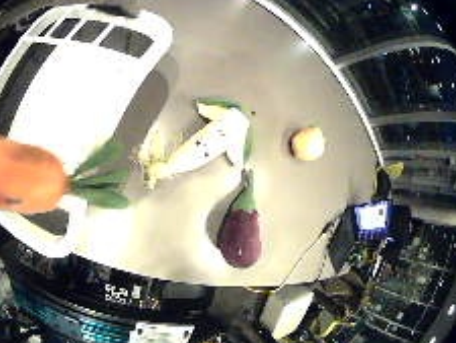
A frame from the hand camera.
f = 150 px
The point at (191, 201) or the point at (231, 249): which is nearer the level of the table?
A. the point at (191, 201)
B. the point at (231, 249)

A

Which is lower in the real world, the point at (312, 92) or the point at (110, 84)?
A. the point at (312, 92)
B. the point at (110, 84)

A

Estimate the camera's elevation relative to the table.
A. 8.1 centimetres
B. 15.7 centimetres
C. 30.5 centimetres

C

